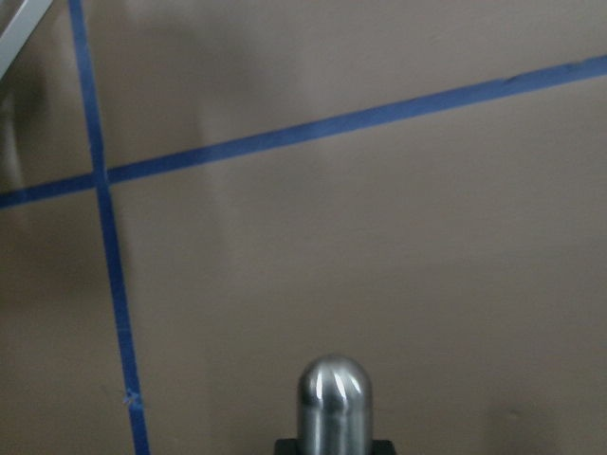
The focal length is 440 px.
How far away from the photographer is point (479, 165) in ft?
0.729

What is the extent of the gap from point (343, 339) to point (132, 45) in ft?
0.699

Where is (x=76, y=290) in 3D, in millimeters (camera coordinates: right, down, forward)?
(-140, 37, 272)

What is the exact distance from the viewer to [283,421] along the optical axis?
0.786 ft

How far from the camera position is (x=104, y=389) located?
26.6 centimetres

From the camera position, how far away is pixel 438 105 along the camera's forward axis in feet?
0.745

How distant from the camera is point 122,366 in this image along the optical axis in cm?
26.4

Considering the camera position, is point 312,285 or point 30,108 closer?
point 312,285

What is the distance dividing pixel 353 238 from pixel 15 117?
0.232 metres

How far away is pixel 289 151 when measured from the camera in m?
0.244

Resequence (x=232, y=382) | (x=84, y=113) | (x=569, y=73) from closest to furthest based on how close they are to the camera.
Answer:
(x=569, y=73) < (x=232, y=382) < (x=84, y=113)

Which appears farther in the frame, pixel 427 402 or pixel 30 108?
pixel 30 108

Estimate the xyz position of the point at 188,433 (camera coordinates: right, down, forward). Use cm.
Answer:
(-6.6, 11.7, 25.3)

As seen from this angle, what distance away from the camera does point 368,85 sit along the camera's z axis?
23.5 centimetres

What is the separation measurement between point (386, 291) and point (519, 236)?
2.78 inches

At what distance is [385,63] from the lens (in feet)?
0.766

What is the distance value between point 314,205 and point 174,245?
87 millimetres

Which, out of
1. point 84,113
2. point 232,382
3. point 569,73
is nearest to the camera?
point 569,73

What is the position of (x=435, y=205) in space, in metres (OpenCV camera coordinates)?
(0.068, -0.013, 0.226)

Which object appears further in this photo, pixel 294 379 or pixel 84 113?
pixel 84 113

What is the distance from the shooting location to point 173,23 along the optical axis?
0.855ft

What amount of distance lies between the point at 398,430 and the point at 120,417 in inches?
6.40

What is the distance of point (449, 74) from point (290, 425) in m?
0.203
